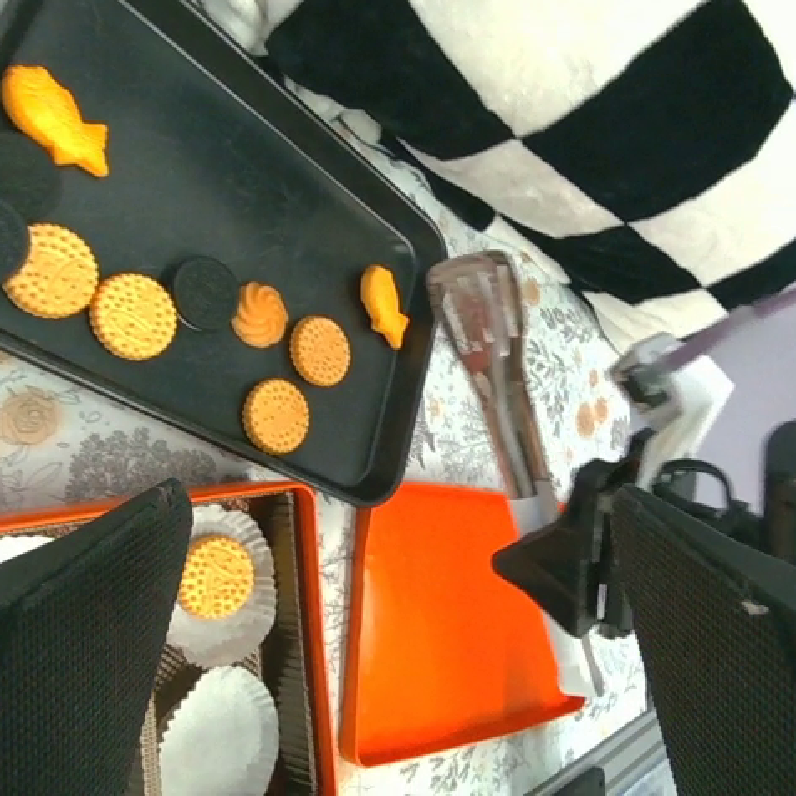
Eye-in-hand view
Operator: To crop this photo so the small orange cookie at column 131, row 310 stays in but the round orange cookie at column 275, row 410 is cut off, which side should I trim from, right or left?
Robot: right
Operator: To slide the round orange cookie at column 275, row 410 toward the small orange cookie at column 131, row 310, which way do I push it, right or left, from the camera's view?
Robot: left
